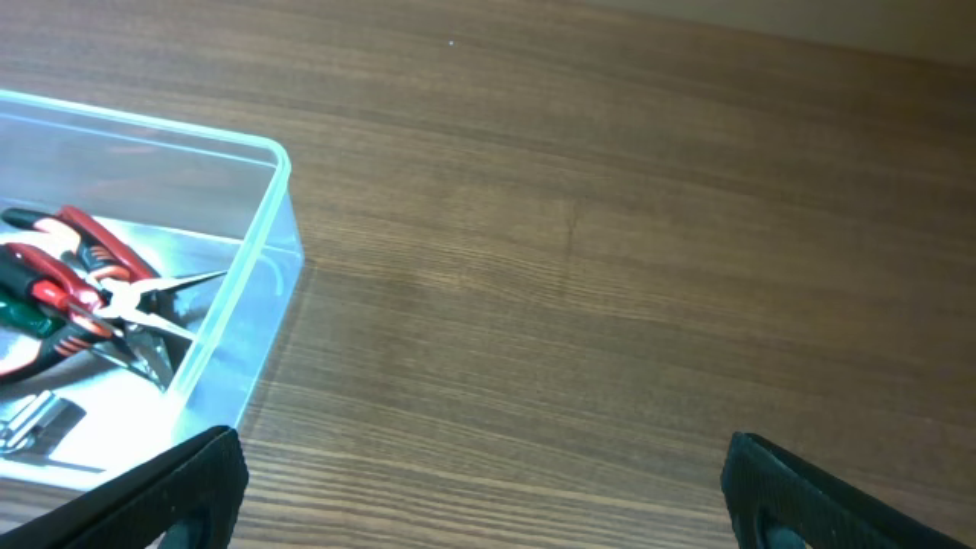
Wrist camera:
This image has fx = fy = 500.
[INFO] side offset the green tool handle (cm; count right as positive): -26.8
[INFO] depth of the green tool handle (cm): 29.2
